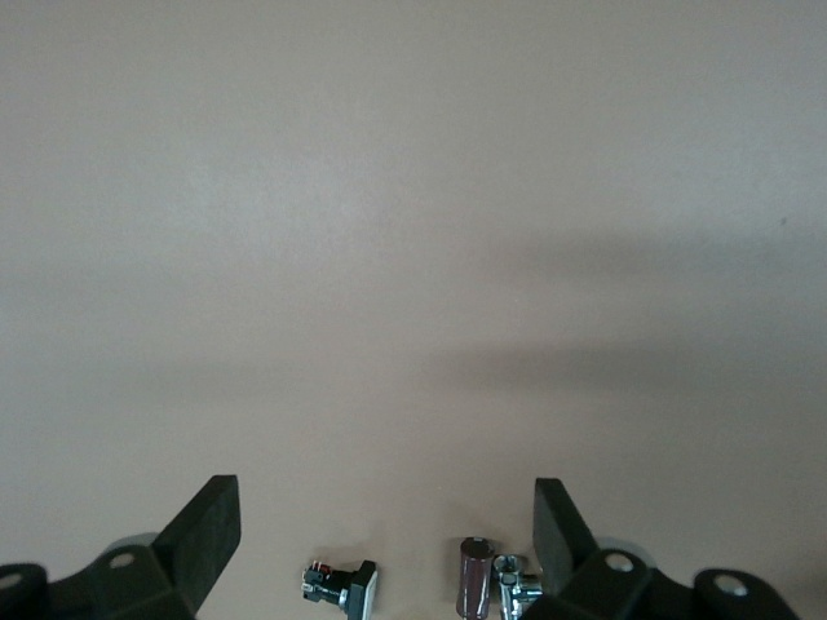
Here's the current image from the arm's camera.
The up/down move of the end effector in its own frame that lines it up with the clip at pixel <346, 585> is 196 millimeters down.
The up/down move of the end effector in its own frame that lines it up with the cylinder at pixel <474, 576> is 175 millimeters down.
With respect to the fingers, the cylinder at pixel <474, 576> is located on the right.
Along the gripper's pointing direction, the cylinder at pixel <474, 576> lies ahead of the fingertips by 233 millimeters.
The forward distance from the fingertips along the tool axis to the clip at pixel <346, 585> is 252 millimeters.
To center on the clip at pixel <346, 585>, the arm must translate left.
